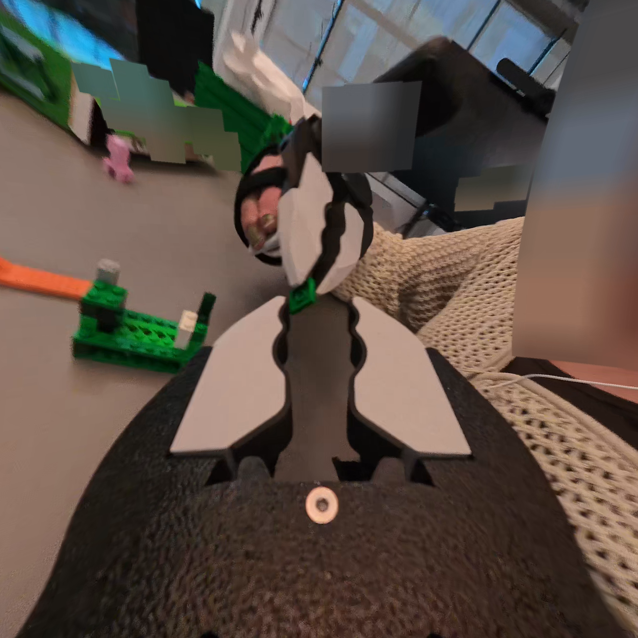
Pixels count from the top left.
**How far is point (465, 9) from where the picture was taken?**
288.1 cm

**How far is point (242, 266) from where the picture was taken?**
32.2 cm

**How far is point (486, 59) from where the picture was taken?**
299.9 cm

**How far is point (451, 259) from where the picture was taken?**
35.5 cm

